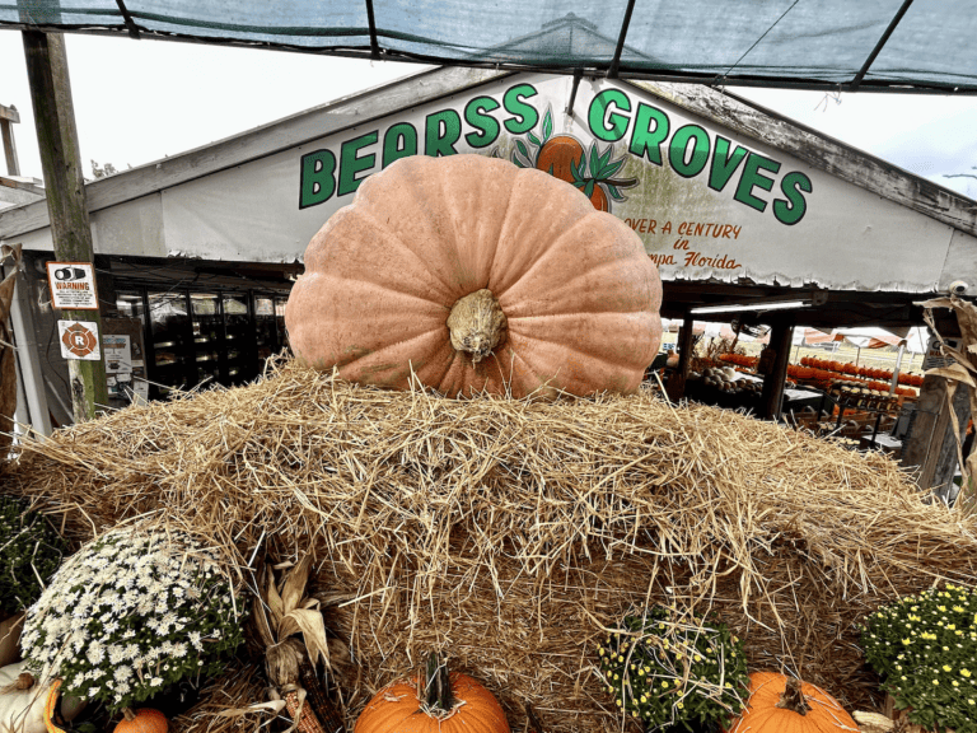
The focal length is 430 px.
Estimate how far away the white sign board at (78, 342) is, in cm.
261.5
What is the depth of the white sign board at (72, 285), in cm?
252.9
